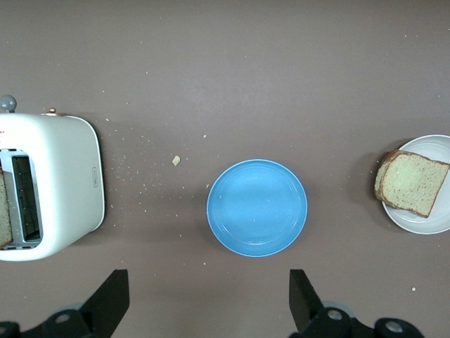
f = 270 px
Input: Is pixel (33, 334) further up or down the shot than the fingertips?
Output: down
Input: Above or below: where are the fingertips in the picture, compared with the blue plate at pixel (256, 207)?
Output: below
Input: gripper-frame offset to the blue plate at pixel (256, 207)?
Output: 7.0 cm right, then 4.4 cm down, then 39.0 cm forward
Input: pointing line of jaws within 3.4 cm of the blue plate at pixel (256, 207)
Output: no
